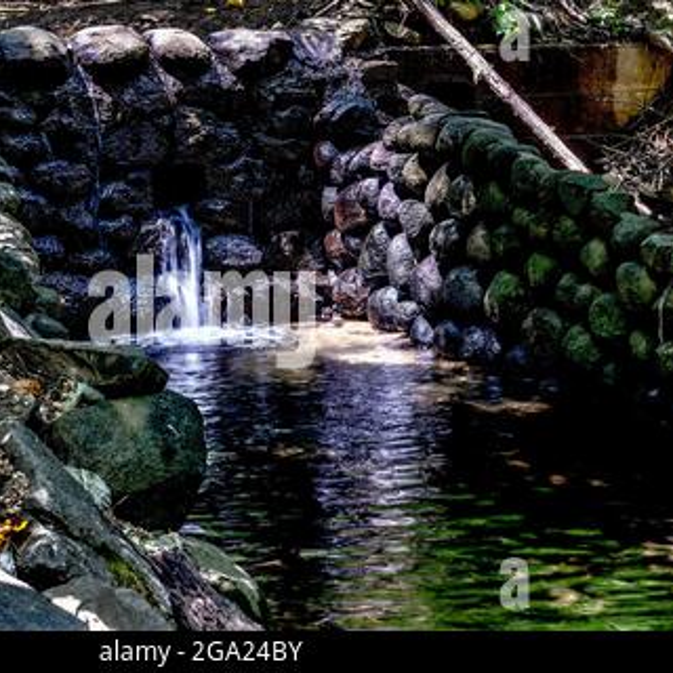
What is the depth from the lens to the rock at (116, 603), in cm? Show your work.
Edges: (46, 590), (174, 628)
Real span across the line of sight ≈ 35.1 cm
Apparent span = sqrt((174 - 46)^2 + (628 - 590)^2) = 134 px
Focal length ≈ 1420 px
Distance from the camera = focal length * real span / apparent span = 1420 * 35.1 / 134 = 372.0 cm
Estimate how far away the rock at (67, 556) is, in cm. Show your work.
Edges: (26, 537), (110, 580)
Real span across the line of sight ≈ 27.2 cm
Apparent span = sqrt((110 - 26)^2 + (580 - 537)^2) = 94 px
Distance from the camera = focal length * real span / apparent span = 1420 * 27.2 / 94 = 410.9 cm
